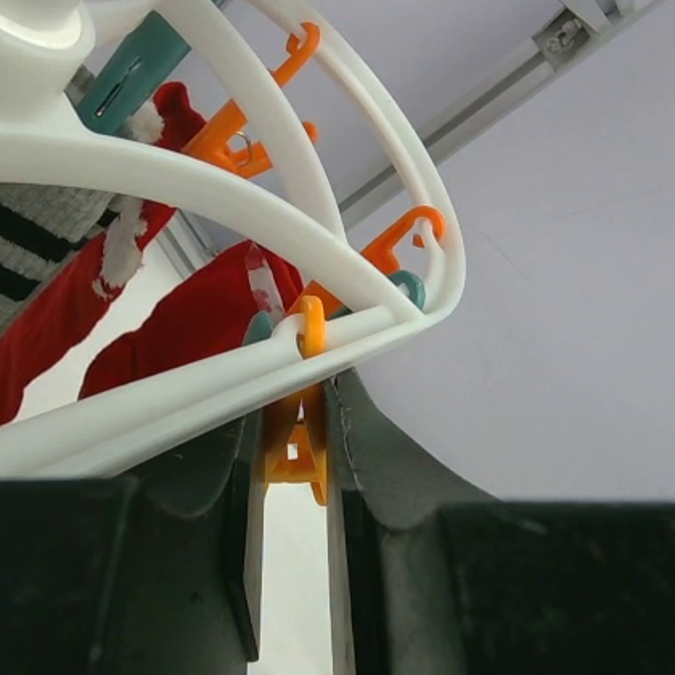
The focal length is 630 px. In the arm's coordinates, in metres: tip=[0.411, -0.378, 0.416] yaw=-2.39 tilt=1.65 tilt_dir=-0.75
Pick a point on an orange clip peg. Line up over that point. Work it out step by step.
Orange clip peg: pixel (299, 447)
Where the gripper would land: (294, 371)
Offset right in the picture ≈ 0.001 m
Offset up in the picture ≈ -0.021 m
Picture right, in the arm's axes = (cos(yaw), sin(yaw)) = (cos(-2.39), sin(-2.39)) = (-0.731, -0.683)
Picture up, in the arm's axes = (-sin(yaw), cos(yaw)) = (0.683, -0.731)
Move = offset right × picture right + offset up × picture up = 0.001 × (-0.731, -0.683) + (-0.021) × (0.683, -0.731) = (-0.015, 0.015) m
New position = tip + move = (0.411, -0.378) + (-0.015, 0.015) = (0.396, -0.363) m
Length of the move = √((-0.015)² + 0.015²) = 0.021 m
Lined up before moving (within 0.02 m)? 0.021 ≥ 0.02, so no
